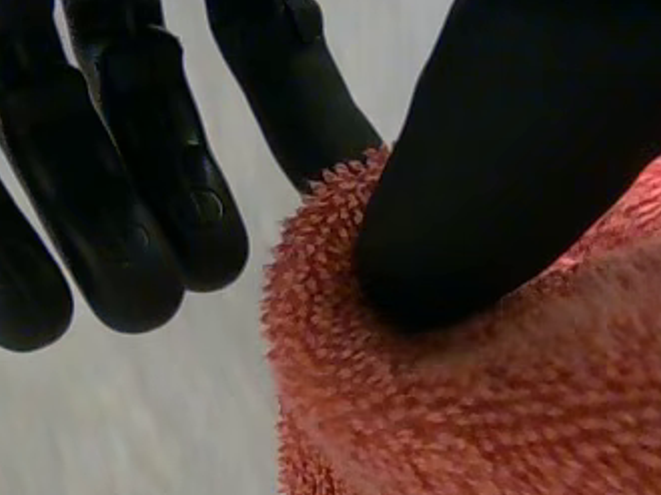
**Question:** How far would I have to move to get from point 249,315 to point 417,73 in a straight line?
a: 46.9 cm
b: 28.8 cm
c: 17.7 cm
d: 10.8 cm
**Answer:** b

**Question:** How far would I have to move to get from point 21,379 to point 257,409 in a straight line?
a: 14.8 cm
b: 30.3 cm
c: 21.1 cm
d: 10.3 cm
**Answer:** c

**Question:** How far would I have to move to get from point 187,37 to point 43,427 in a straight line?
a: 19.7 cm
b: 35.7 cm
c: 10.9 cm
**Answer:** b

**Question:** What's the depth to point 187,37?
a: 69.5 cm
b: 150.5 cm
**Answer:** a

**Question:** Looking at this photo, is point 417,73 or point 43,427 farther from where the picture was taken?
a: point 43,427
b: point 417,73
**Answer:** b

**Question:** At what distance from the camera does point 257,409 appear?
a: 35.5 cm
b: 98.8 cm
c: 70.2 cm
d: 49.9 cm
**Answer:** c

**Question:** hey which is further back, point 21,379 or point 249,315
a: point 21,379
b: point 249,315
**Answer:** b

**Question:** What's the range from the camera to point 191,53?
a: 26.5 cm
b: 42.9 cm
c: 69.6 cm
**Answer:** c

